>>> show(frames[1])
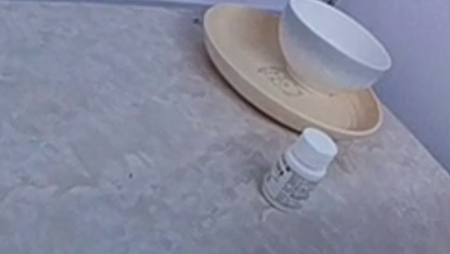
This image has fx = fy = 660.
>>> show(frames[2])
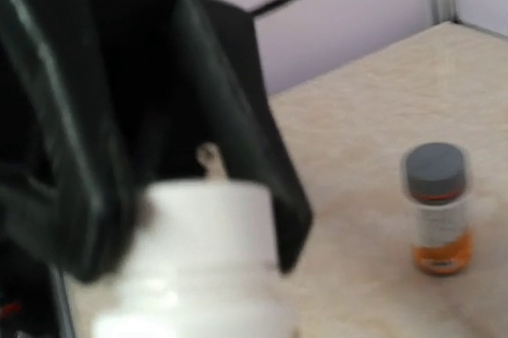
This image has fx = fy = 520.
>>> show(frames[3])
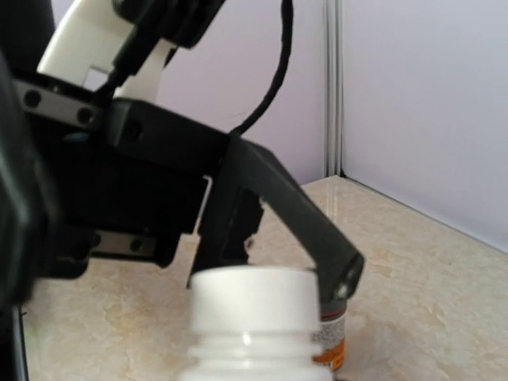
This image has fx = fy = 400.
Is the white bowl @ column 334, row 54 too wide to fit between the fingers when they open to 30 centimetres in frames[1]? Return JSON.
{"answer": false}
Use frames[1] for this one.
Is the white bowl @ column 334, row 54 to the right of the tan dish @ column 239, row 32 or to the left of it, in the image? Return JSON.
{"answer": "right"}
